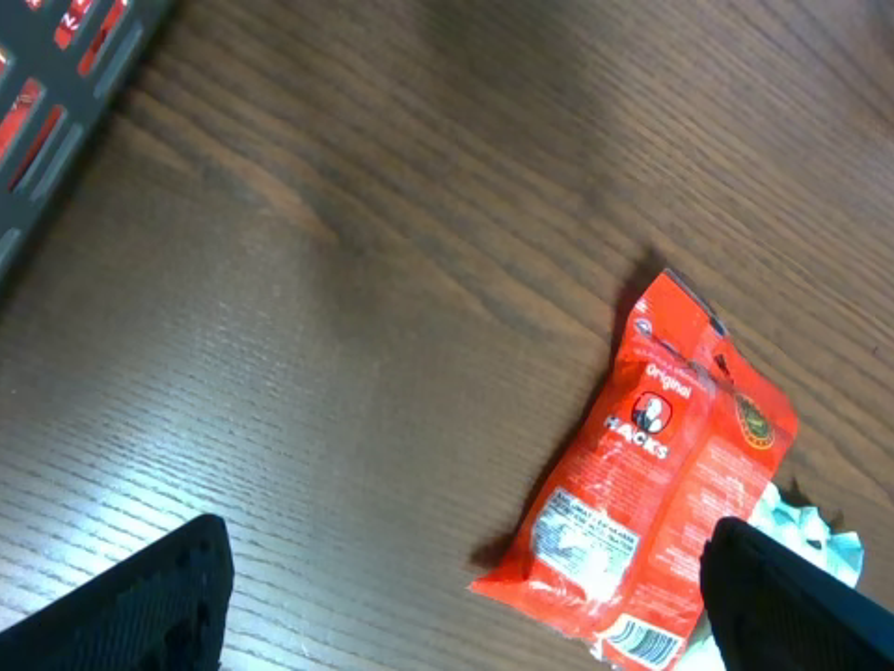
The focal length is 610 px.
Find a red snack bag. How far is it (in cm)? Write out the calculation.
Position in the image: (671, 459)
Endpoints: (567, 634), (734, 347)
Size in the image = √((734 - 567)² + (634 - 347)²) = 332 px
Real size ≈ 15.5 cm
Distance = focal length · real size / size in the image = 610 · 15.5 / 332 = 28.5 cm
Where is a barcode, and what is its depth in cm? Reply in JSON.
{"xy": [637, 640], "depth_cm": 26.9}
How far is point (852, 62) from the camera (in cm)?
32.4
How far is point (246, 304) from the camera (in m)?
0.24
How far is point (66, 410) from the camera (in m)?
0.23
